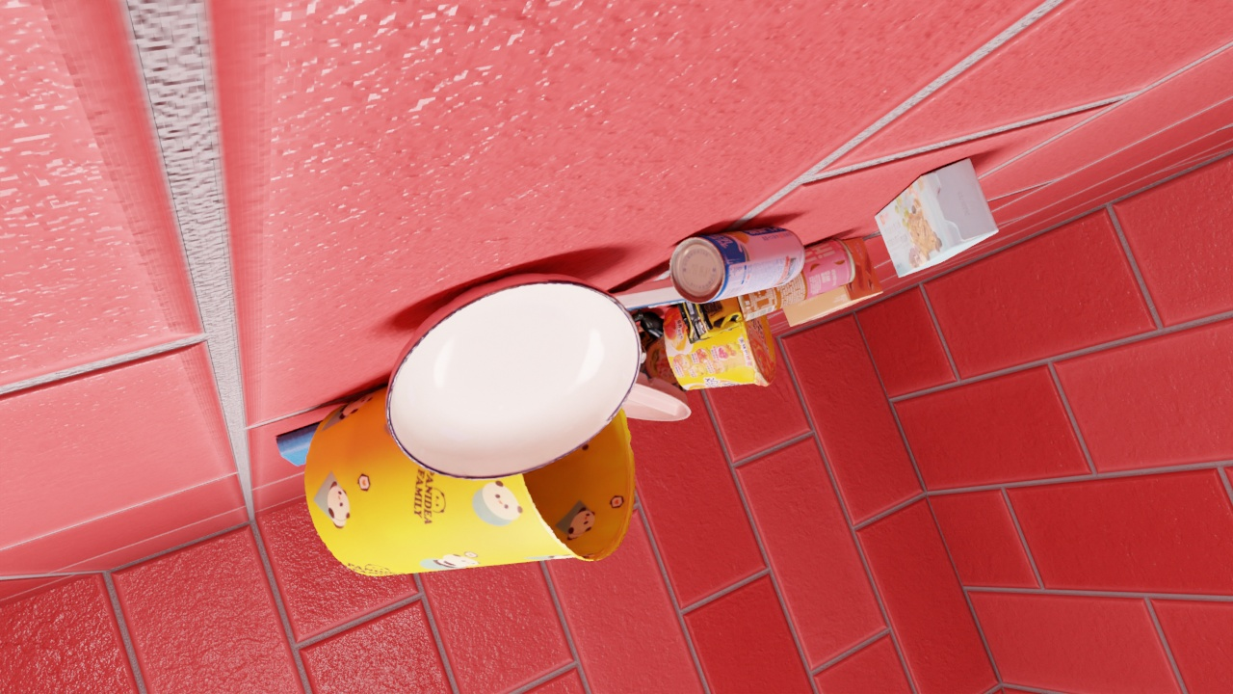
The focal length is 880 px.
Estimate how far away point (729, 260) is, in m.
0.716
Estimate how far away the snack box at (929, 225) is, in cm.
88.7
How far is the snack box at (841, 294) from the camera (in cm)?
112.2
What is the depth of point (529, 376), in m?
0.631
